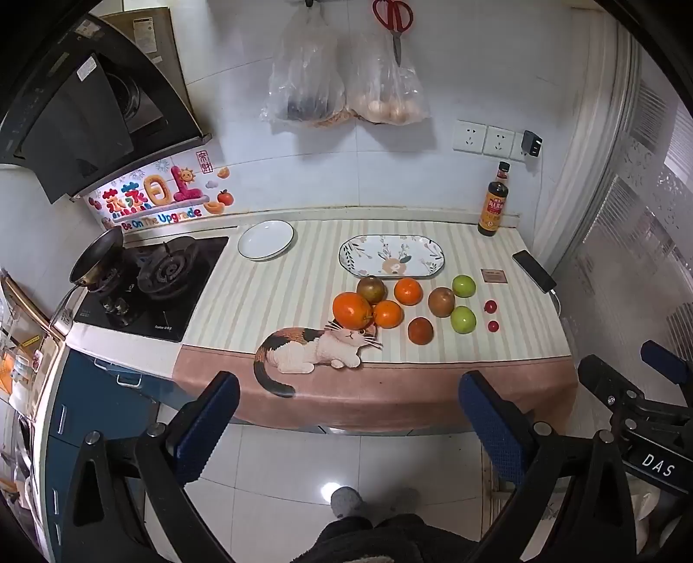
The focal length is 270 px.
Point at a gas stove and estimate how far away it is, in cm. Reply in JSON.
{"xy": [150, 292], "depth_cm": 64.7}
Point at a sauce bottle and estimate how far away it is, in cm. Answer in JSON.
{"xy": [489, 221], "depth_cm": 71.1}
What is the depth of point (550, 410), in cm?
51.8
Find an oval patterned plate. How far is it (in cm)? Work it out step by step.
Position in the image: (364, 255)
Endpoints: (338, 256), (443, 256)
Apparent size = 443 − 338 = 105 px
True size ≈ 28.0 cm
Distance = focal length × true size ÷ apparent size = 270 × 28.0 ÷ 105 = 72.0 cm
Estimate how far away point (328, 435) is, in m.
1.116
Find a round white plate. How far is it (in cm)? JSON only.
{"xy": [268, 239], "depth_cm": 78.3}
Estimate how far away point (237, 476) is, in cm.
97.7
